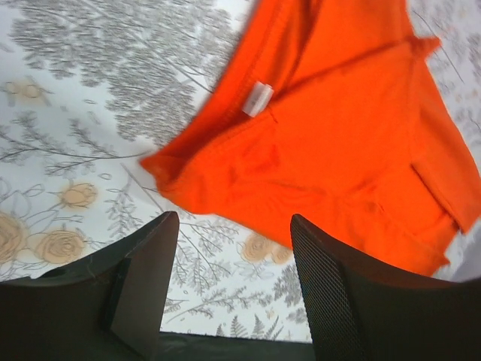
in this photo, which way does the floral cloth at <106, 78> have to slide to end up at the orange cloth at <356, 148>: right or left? right
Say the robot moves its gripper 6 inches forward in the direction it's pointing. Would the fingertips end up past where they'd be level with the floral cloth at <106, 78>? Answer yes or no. yes
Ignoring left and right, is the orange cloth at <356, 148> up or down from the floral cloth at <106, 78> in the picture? down
